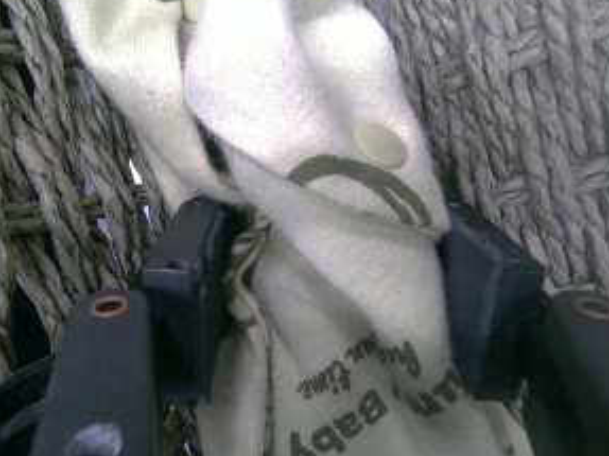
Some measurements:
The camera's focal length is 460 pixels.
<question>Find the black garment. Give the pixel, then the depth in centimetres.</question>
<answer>I can't tell, because I don't see any black garment.</answer>
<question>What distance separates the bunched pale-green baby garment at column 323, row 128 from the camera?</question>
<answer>approximately 6.1cm</answer>
